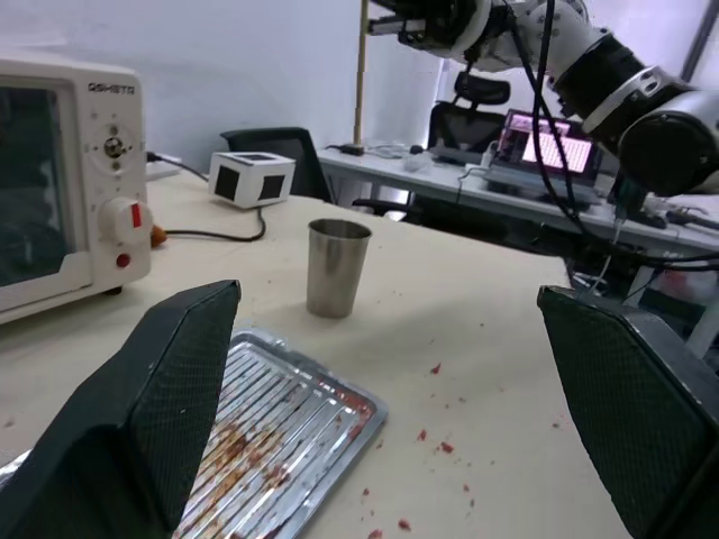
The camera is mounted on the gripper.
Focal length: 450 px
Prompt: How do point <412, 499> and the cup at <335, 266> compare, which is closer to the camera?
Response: Point <412, 499> is the nearer one.

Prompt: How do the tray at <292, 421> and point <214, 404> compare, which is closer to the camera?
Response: Point <214, 404> is the nearer one.

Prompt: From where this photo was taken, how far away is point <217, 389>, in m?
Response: Around 0.088 m.

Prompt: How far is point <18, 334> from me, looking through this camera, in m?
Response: I'd say 0.332 m.

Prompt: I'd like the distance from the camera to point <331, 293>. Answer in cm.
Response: Point <331, 293> sits about 42.3 cm away.

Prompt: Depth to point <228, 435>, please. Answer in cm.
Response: 26.9 cm.

